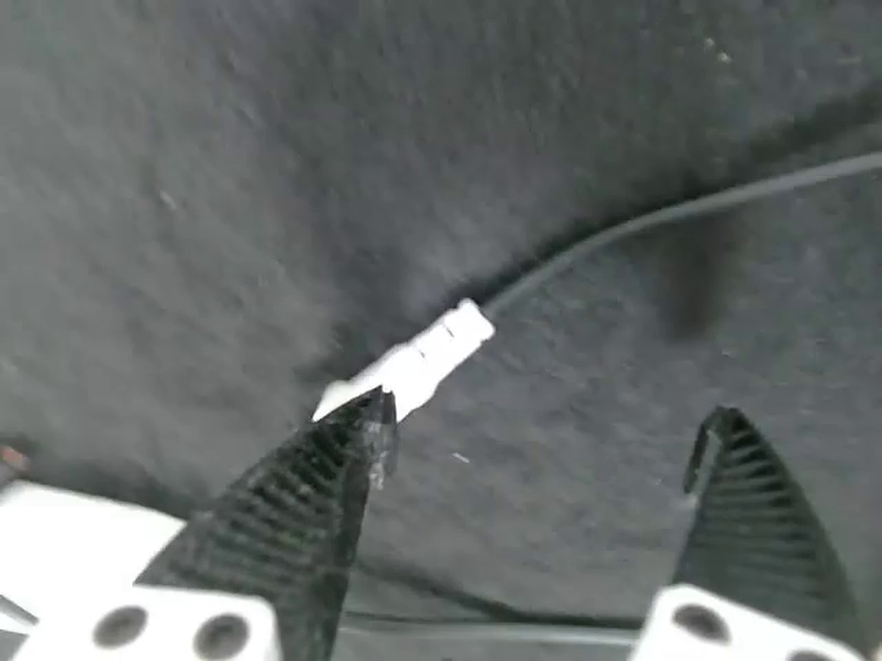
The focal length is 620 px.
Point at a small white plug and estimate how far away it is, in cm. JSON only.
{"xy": [415, 361], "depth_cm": 13.2}
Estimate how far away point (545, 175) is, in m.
0.113
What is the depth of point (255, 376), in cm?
13.9
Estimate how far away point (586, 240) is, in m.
0.118
